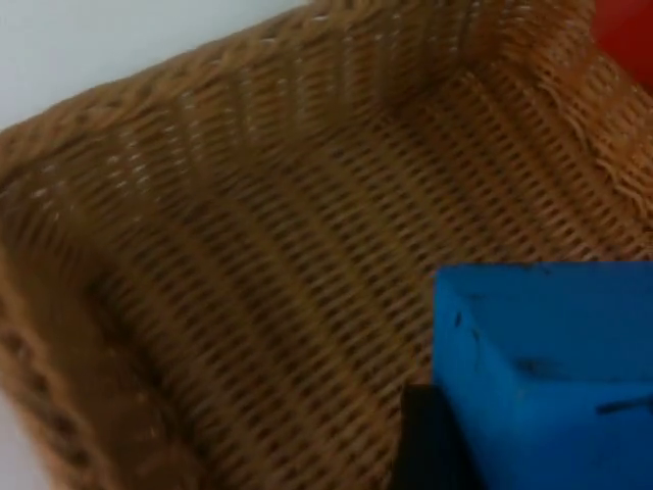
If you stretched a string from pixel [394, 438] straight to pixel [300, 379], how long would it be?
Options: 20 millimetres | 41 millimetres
41 millimetres
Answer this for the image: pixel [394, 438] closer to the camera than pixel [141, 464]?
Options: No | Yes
No
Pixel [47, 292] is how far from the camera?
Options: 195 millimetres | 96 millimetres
195 millimetres
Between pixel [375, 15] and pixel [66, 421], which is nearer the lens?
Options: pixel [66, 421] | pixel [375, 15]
pixel [66, 421]
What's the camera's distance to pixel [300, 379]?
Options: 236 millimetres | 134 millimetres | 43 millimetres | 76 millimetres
236 millimetres
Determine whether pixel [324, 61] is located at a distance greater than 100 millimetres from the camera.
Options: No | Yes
Yes
